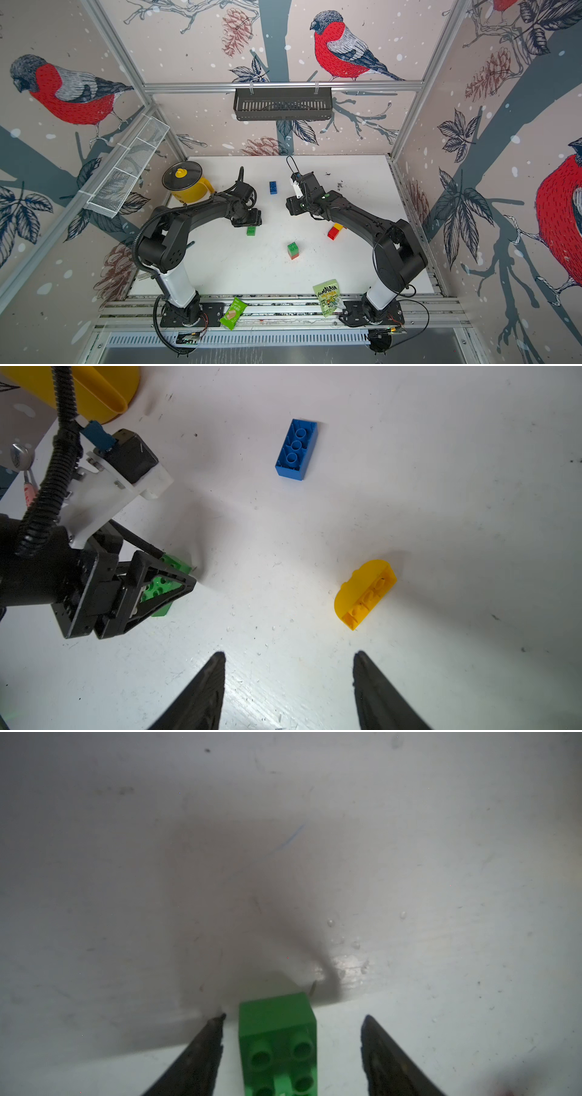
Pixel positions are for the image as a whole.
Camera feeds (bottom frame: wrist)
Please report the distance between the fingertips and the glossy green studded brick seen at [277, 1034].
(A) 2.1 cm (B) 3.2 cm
A
